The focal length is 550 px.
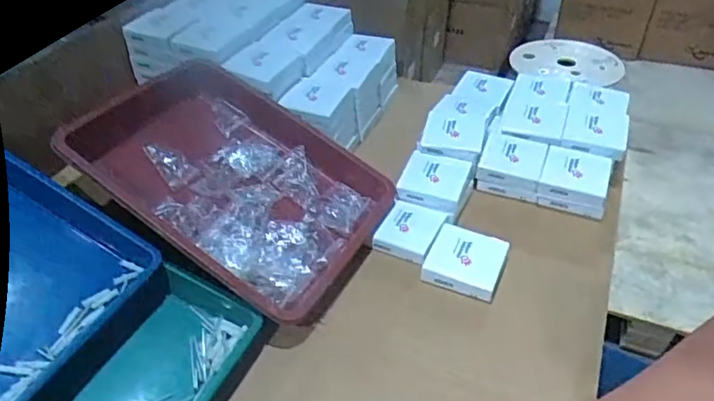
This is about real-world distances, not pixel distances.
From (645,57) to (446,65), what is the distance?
0.859 m

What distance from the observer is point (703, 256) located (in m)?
1.590

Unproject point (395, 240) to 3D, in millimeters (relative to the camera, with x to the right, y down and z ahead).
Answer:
(48, 49, 688)

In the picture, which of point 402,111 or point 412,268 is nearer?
point 412,268

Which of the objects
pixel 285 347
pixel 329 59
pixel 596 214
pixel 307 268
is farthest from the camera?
pixel 329 59

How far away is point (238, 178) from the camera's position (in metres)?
0.687

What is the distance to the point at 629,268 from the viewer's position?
157.1 centimetres

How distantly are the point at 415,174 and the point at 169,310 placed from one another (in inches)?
13.70

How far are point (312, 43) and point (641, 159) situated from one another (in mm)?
1676

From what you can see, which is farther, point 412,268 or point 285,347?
point 412,268

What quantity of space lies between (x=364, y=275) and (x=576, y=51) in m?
1.413

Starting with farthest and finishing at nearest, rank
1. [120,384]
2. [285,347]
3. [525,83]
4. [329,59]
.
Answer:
[525,83] > [329,59] > [285,347] > [120,384]

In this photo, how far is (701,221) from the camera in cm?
172.5

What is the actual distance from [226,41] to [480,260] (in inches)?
18.12

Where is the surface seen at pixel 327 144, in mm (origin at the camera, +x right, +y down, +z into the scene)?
(-38, -74, 724)

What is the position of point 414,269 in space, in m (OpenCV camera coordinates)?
(0.069, 0.084, 0.671)

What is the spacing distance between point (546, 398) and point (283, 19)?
59.6cm

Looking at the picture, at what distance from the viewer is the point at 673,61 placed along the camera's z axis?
8.119ft

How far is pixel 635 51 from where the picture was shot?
2330 millimetres

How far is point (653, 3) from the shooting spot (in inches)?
88.87

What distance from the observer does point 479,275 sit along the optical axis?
0.636 m

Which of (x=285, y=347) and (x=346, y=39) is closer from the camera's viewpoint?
(x=285, y=347)

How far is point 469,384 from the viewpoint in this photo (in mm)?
562
